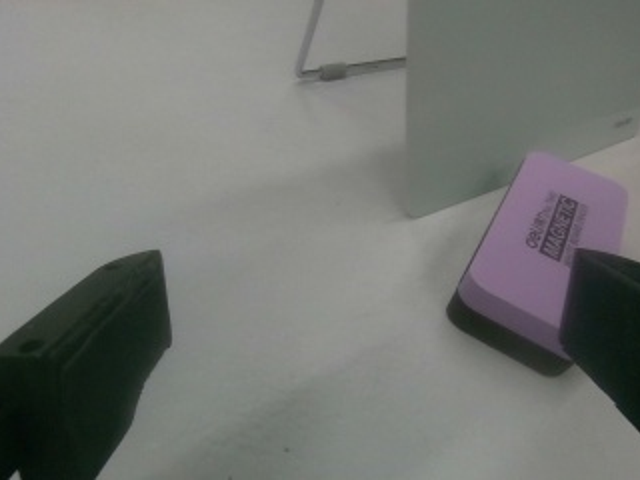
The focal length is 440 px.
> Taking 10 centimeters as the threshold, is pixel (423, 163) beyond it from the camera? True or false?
True
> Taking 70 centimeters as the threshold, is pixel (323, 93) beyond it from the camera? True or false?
False
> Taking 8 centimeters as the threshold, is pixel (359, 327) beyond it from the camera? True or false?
True
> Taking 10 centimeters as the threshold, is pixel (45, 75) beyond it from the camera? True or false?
True
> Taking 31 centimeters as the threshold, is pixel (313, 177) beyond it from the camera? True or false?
False
